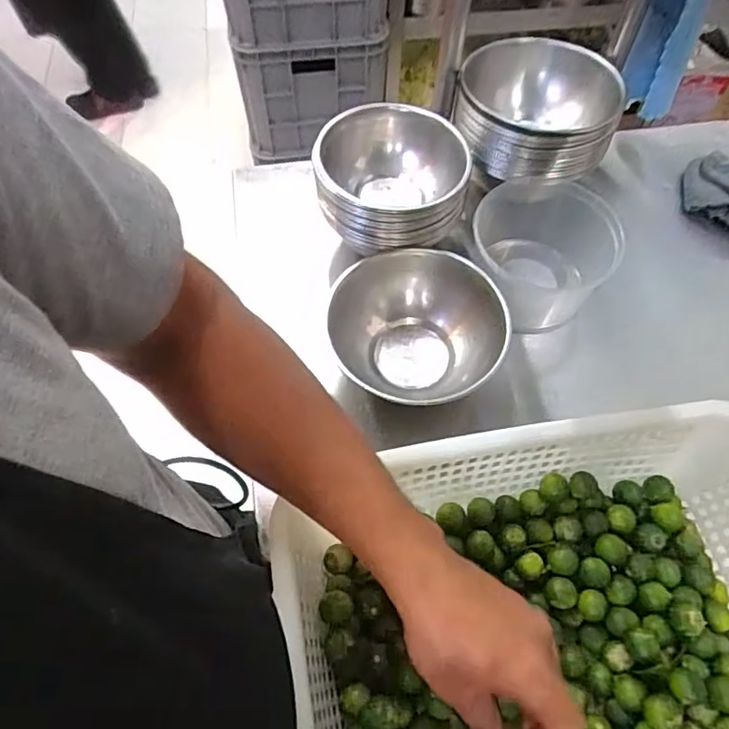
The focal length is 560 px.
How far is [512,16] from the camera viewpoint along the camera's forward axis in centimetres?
145.3

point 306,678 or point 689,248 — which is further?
point 689,248

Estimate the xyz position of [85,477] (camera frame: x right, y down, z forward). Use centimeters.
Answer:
(-9.4, 3.8, 18.9)

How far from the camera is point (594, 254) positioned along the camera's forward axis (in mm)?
654

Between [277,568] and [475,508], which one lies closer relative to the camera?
[277,568]

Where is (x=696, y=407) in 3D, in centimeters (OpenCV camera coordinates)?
(26.1, 3.4, 43.6)

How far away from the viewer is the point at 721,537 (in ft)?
1.531

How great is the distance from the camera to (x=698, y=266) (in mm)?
704

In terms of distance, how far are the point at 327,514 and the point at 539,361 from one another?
0.586m

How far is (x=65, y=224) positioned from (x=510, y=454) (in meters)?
0.338

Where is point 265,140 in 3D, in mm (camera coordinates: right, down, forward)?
(-281, -634, 1592)

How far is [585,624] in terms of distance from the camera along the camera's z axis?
0.445 m

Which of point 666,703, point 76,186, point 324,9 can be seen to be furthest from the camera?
point 324,9

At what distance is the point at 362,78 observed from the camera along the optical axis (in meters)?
1.414

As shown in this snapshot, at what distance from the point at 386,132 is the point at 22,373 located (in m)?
0.508

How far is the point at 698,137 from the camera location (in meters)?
0.737

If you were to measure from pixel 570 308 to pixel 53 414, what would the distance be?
0.517 m

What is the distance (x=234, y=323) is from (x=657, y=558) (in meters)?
0.382

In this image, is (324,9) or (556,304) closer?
(556,304)

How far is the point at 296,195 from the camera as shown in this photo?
0.763m

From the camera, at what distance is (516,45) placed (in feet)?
2.030

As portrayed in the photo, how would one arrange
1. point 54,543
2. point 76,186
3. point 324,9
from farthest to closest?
1. point 324,9
2. point 76,186
3. point 54,543

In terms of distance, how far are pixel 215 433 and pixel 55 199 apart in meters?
0.163
